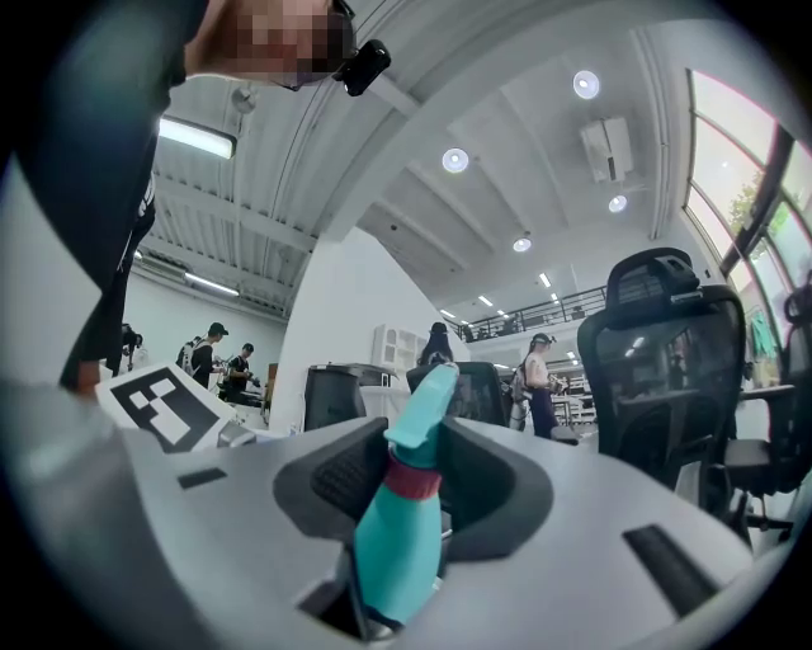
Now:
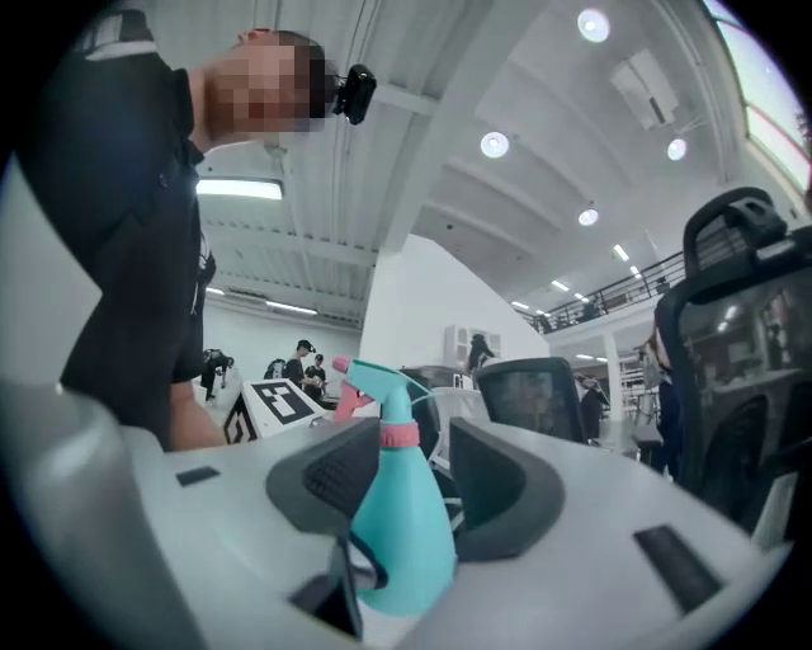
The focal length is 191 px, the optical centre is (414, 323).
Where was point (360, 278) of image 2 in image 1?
[293, 263]
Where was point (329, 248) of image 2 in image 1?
[266, 223]
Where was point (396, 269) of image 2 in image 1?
[334, 260]
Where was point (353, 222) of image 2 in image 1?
[298, 201]
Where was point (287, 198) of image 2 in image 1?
[235, 159]
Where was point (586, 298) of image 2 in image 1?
[507, 315]
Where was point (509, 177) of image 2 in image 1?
[459, 193]
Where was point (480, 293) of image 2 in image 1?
[412, 297]
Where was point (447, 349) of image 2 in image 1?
[375, 349]
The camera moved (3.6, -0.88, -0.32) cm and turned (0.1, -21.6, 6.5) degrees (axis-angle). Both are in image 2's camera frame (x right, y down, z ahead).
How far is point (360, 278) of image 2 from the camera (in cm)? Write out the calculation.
Match in image 1: (293, 263)
Lens distortion: too large to triangulate
Depth by eye ≈ 324.6 cm
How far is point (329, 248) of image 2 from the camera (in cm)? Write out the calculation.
Match in image 1: (266, 223)
Lens distortion: too large to triangulate
Depth by eye ≈ 236.6 cm
